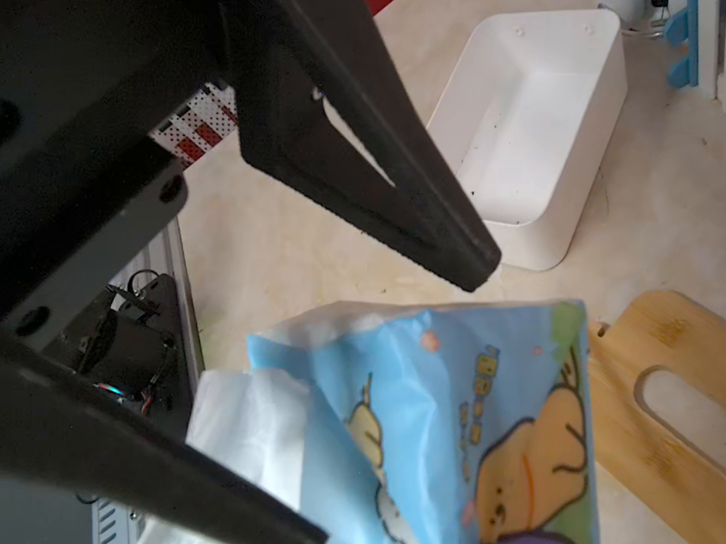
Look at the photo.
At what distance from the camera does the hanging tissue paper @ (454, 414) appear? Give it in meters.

about 0.09 m

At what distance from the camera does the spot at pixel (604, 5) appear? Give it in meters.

about 0.40 m

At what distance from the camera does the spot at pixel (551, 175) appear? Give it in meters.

about 0.40 m

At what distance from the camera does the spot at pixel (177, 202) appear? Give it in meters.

about 0.14 m

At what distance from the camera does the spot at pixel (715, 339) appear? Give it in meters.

about 0.28 m

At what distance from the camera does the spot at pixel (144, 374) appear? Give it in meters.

about 0.50 m

